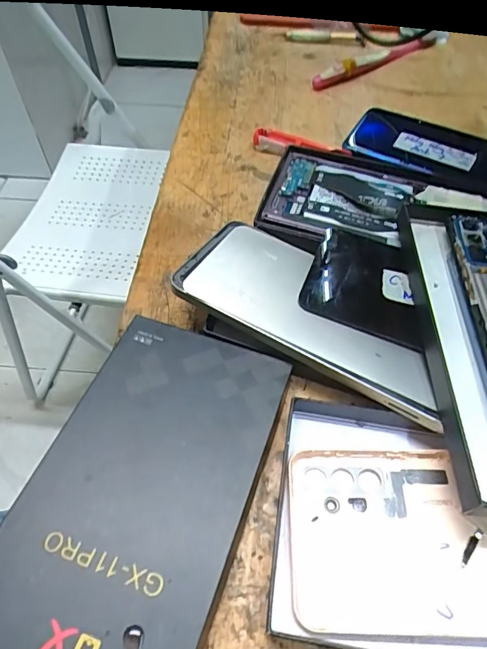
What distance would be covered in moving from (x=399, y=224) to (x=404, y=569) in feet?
0.65

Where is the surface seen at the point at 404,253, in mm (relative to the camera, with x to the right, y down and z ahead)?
(99, -44, 280)

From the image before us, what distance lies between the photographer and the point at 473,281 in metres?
0.25

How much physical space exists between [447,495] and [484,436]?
0.03 metres

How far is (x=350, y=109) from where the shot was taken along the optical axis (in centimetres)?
39.8

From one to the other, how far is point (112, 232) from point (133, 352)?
0.54 metres

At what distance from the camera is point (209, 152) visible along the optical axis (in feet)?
1.18

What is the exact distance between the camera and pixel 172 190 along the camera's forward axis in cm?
33.8

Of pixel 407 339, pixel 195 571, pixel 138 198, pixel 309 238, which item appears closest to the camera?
pixel 195 571

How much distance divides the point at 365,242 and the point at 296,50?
25.0 centimetres

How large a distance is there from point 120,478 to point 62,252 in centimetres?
56.5

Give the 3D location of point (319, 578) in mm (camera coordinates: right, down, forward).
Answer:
(32, 107, 192)

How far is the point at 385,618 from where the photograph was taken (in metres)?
0.18

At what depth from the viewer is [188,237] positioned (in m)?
0.31

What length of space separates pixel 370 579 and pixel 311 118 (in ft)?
1.14

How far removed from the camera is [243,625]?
18.8 centimetres

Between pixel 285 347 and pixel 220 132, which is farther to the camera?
pixel 220 132

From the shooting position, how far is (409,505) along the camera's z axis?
0.21 meters

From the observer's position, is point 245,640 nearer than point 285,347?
Yes

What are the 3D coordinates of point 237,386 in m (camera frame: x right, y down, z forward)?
(-0.003, 0.032, 0.233)

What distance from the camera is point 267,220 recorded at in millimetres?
302

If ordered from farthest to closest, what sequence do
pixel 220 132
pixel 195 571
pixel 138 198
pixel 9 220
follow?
pixel 9 220
pixel 138 198
pixel 220 132
pixel 195 571

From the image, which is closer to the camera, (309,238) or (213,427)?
(213,427)
